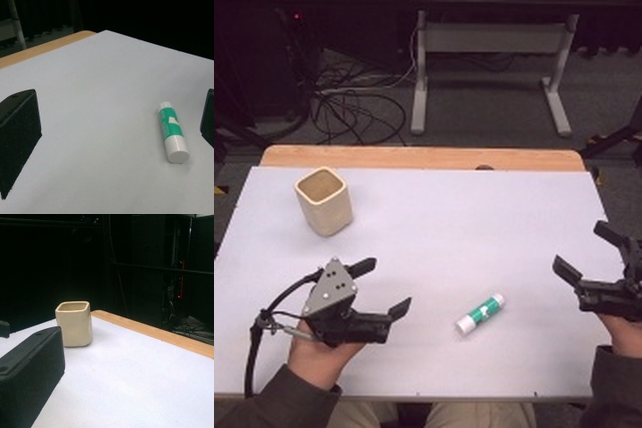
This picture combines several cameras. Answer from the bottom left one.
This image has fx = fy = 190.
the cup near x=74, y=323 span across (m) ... 0.088
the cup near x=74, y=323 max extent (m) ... 0.130
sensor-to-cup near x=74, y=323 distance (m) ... 0.500
